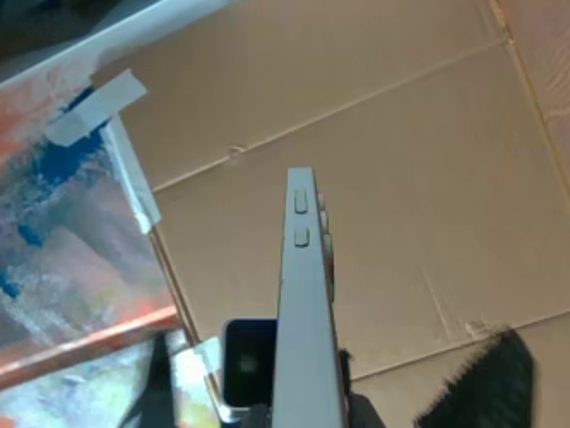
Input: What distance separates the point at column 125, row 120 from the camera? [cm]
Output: about 88.7 cm
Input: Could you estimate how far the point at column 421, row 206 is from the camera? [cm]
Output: about 79.0 cm
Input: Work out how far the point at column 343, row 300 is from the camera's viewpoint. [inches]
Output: about 32.7 in
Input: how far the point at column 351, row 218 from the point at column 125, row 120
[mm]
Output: about 387 mm
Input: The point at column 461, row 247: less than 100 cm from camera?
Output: yes
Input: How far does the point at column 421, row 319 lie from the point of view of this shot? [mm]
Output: about 803 mm
